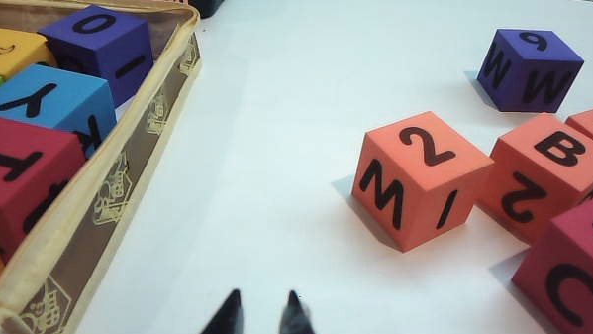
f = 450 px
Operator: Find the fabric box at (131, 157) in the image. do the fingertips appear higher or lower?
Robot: The fingertips are lower in the image.
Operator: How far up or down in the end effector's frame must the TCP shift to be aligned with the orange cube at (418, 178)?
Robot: You'd move 5.3 centimetres down.
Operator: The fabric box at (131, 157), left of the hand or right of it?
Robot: Looks like left.
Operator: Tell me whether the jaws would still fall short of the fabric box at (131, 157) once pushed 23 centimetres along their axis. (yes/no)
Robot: No.
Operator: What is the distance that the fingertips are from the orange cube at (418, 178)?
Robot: Something like 14.8 centimetres.
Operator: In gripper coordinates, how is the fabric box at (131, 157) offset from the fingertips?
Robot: It's 9.3 centimetres left, 6.0 centimetres down and 15.2 centimetres forward.
